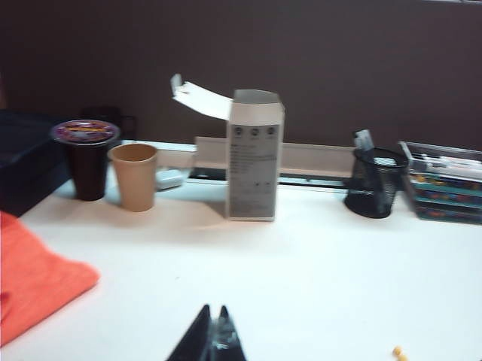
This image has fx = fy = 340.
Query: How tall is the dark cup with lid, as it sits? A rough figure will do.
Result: 12 cm
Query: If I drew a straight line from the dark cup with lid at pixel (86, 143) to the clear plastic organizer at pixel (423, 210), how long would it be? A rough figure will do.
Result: 57 cm
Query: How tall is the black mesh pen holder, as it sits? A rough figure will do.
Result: 10 cm
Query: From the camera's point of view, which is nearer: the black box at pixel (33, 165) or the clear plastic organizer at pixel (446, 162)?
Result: The black box
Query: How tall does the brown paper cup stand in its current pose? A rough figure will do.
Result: 9 cm
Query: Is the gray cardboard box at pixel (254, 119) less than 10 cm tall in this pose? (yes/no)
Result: No
